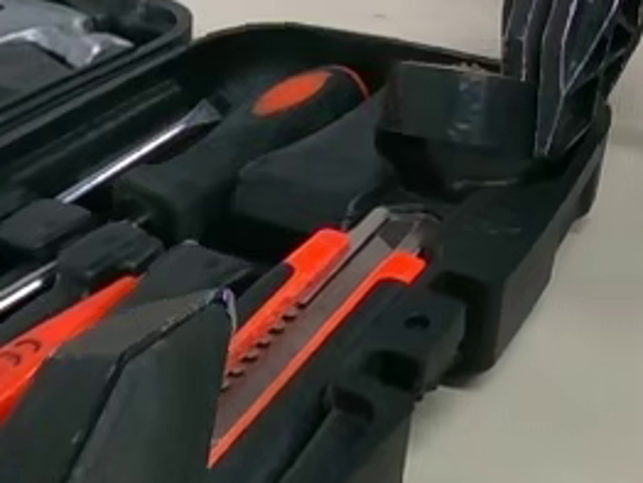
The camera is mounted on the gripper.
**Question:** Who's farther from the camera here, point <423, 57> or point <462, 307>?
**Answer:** point <423, 57>

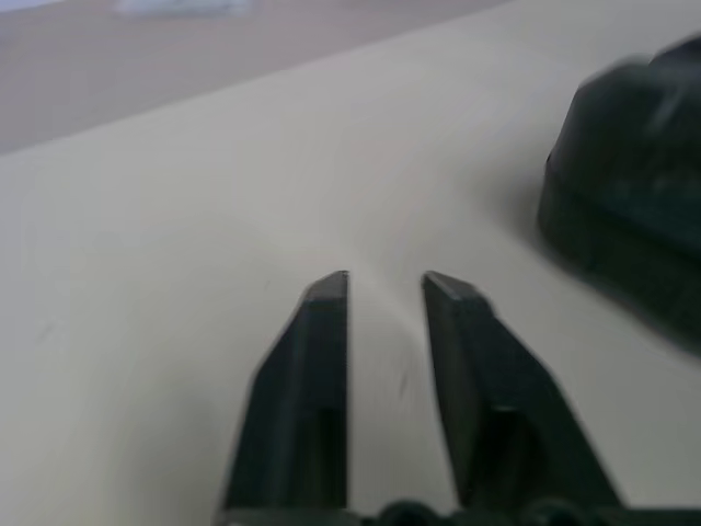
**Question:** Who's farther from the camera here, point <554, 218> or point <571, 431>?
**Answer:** point <554, 218>

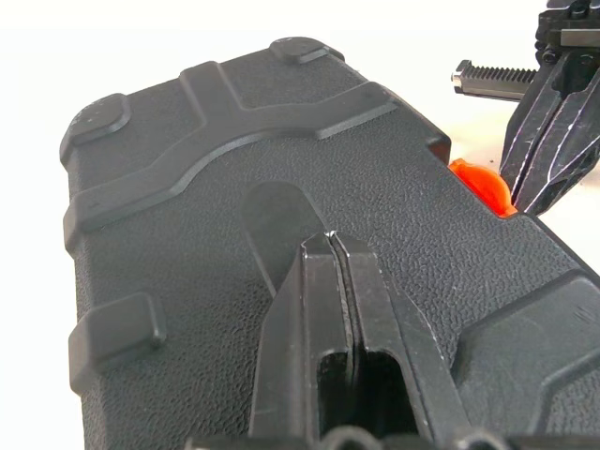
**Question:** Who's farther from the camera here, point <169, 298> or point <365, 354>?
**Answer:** point <169, 298>

